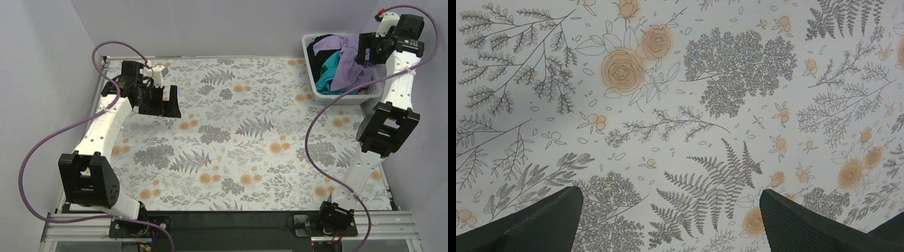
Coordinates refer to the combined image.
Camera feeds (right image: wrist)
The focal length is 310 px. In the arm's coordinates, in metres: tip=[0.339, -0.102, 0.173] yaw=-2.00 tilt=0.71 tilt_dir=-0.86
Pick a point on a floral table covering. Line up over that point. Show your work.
Floral table covering: pixel (677, 124)
Going straight down, the gripper lands at: (615, 138)
Gap right in the picture ≈ 0.063 m
Gap up in the picture ≈ 0.011 m
Picture right, in the arm's axes = (cos(yaw), sin(yaw)) = (cos(-2.00), sin(-2.00)) = (-0.416, -0.909)
Picture up, in the arm's axes = (-sin(yaw), cos(yaw)) = (0.909, -0.416)
Move = gap right * picture right + gap up * picture up = 0.063 * (-0.416, -0.909) + 0.011 * (0.909, -0.416) = (-0.016, -0.062) m
New position = tip + move = (0.339, -0.102) + (-0.016, -0.062) = (0.323, -0.164) m
Length of the move = sqrt((-0.016)^2 + (-0.062)^2) = 0.064 m
Already lined up (within 0.02 m)? 0.064 >= 0.02, so no
